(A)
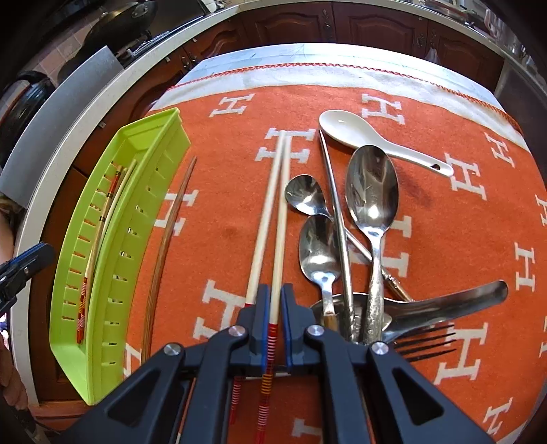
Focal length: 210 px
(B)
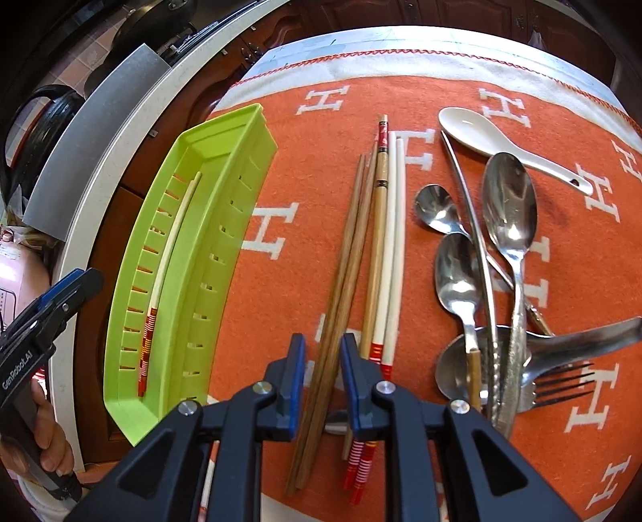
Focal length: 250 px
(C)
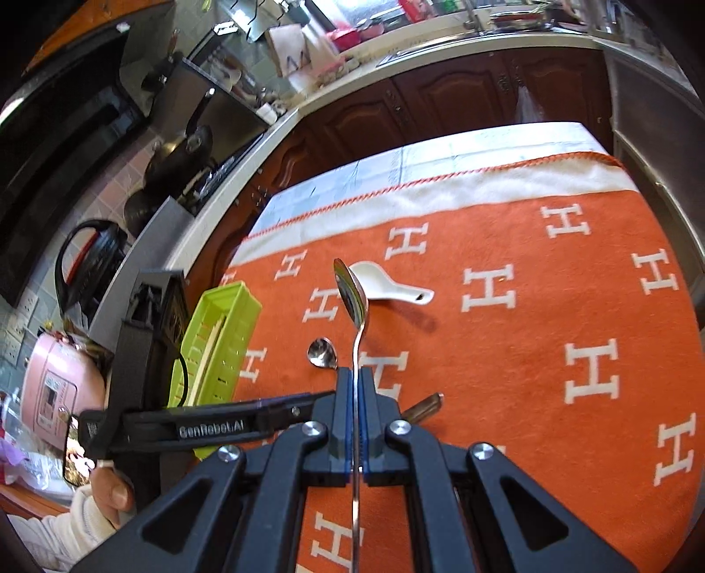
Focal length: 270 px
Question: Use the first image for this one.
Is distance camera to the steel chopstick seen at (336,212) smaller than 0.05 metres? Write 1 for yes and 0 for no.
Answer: 0

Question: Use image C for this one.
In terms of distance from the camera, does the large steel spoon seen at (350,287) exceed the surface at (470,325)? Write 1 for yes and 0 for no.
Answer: 0

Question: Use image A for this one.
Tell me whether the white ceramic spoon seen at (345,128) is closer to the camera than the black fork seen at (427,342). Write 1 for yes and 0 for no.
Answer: 0

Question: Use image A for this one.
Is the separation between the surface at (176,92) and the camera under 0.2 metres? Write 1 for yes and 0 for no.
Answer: 0

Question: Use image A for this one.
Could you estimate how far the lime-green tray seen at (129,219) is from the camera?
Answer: The depth is 0.143 metres.

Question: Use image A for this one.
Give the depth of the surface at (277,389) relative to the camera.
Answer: About 0.107 metres.

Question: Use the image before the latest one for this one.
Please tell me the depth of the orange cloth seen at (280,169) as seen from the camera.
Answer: Depth: 0.189 metres.

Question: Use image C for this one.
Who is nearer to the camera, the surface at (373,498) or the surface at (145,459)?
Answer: Going with the surface at (145,459).

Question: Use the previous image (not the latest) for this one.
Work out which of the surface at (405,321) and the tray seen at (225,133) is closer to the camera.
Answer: Going with the surface at (405,321).

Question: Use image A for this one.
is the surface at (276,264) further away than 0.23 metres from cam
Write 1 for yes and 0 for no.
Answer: 0

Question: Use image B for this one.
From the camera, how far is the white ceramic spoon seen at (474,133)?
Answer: 0.128 metres from the camera.

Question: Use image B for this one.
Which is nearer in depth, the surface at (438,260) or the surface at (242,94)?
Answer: The surface at (438,260) sits closer.

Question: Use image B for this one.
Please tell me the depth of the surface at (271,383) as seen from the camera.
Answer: Estimated at 0.080 metres.

